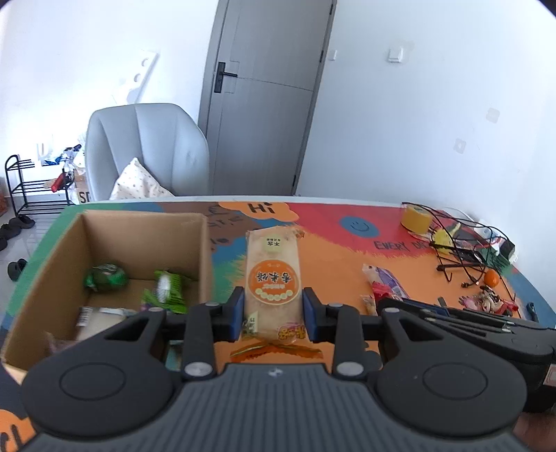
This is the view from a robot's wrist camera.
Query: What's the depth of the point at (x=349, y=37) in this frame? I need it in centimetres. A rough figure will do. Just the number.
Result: 135
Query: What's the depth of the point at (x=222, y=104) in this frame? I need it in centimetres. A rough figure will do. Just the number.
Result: 169
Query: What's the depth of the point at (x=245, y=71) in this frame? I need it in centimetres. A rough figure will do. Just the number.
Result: 160
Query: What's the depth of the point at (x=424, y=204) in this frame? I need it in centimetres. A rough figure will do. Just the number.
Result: 99
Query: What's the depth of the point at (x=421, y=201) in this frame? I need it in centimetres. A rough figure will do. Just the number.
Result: 101
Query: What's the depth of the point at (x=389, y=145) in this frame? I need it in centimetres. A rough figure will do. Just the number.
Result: 117
